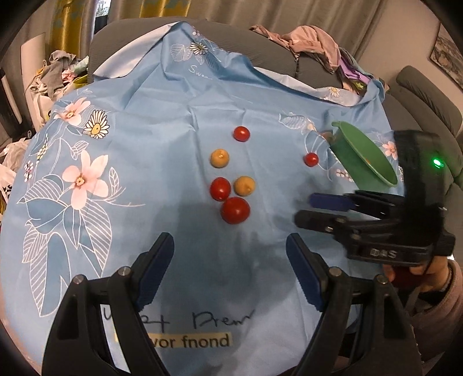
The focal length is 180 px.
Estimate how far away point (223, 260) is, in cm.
16.9
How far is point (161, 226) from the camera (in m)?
0.174
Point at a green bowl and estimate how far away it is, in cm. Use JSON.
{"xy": [367, 165], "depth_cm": 25.4}
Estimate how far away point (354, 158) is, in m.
0.275
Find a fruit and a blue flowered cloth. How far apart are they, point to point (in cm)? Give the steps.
Fruit: at (235, 210), depth ≈ 18.9 cm
Blue flowered cloth: at (118, 170), depth ≈ 19.4 cm
Gap across the image ≈ 15.8 cm
Depth gap = 19.4 - 18.9 = 0.5 cm
Total distance = sqrt(gap across the image^2 + depth gap^2) = sqrt(15.8^2 + 0.5^2) = 15.8 cm
